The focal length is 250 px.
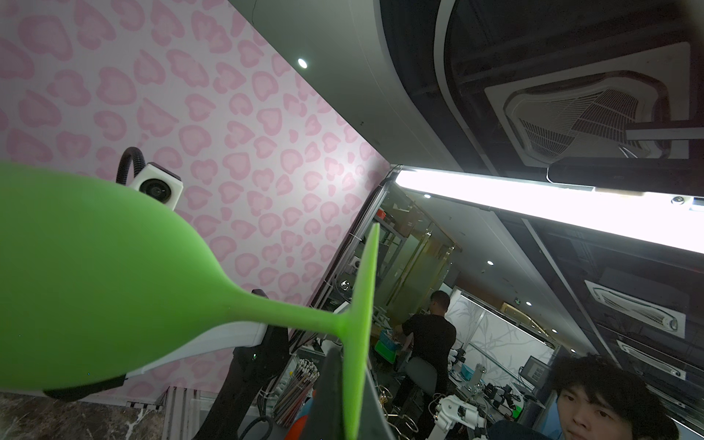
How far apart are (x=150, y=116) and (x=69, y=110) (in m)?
0.14

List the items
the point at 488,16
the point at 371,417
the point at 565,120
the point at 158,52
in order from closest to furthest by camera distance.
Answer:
the point at 371,417, the point at 158,52, the point at 488,16, the point at 565,120

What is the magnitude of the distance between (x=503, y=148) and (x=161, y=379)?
105.54 inches

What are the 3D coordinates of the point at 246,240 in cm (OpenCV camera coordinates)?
(-29.1, 5.9, 74.9)

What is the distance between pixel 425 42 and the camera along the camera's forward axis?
201.1 cm

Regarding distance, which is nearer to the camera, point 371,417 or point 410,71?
point 371,417

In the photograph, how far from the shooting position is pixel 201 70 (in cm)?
60.7

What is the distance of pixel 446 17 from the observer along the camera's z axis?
4.776 feet

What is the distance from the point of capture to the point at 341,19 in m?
1.95

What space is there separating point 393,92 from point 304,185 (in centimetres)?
202.2

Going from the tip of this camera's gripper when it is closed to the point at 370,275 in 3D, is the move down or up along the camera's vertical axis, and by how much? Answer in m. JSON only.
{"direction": "up", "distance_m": 0.035}

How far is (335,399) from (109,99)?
0.75 m

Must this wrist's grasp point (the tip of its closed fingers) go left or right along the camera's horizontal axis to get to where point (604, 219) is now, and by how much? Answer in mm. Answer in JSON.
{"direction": "right", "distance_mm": 429}

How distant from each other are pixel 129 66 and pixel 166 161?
19.7 centimetres

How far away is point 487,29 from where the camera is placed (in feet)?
4.99

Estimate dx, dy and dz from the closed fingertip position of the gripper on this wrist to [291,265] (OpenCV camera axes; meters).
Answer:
(-0.171, 0.092, 0.738)

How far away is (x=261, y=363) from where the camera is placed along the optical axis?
0.43 meters

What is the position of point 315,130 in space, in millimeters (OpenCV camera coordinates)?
(-86, -261, 771)

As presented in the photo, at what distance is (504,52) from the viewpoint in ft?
5.13

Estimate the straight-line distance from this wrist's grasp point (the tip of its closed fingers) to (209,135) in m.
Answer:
0.70

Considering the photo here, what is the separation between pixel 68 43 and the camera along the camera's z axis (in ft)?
1.61

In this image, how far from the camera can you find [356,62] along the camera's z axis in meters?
2.27

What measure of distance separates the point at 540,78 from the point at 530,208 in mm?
1547

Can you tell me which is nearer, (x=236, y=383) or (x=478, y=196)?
(x=236, y=383)

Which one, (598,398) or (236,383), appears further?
(598,398)

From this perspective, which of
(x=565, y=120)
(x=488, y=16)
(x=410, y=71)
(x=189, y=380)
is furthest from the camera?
(x=410, y=71)

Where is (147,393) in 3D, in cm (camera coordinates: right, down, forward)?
(-55.7, 46.5, 70.3)
